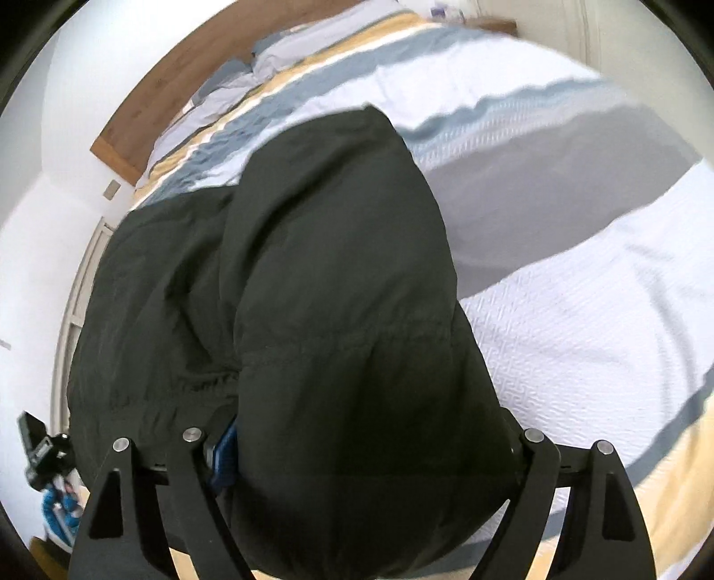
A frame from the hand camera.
### camera to the spot at (491,204) distance pls
Report lengths in centimetres. No need to be exact.
21 cm

### The spot at (231,163) to the spot at (265,382), how far? Report lengths in centimetres. No need to be exact.
58 cm

### How much larger is the depth of the spot at (256,238) than that of the spot at (265,382)? Report lengths in centimetres. No need to be exact.
4 cm

### how far away is the spot at (334,105) from the camera in this shot
Report lengths in centimetres. No need to be exact.
41 cm

### Distance of the spot at (350,229) from camera < 5.9 cm? (Y/N)
N

